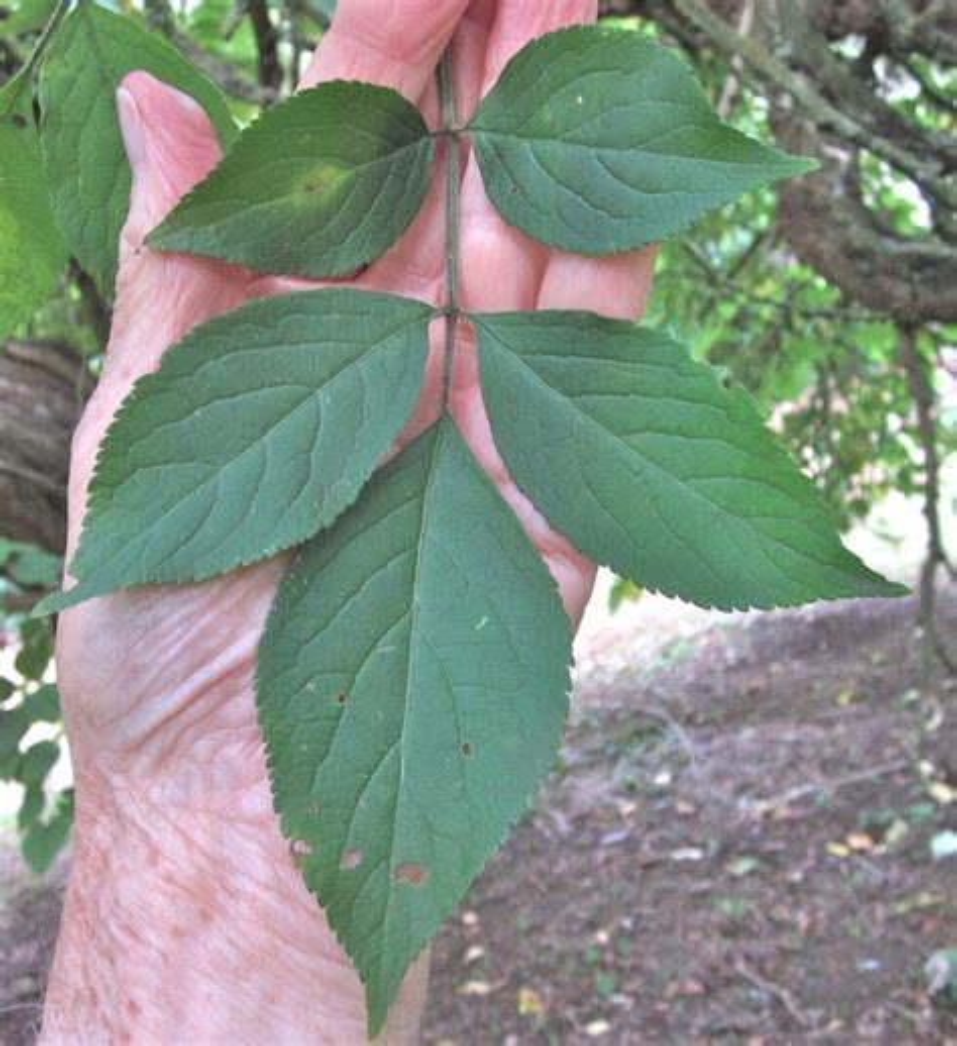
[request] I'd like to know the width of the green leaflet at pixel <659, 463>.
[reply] 4 centimetres
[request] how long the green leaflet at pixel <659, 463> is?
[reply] 9 centimetres
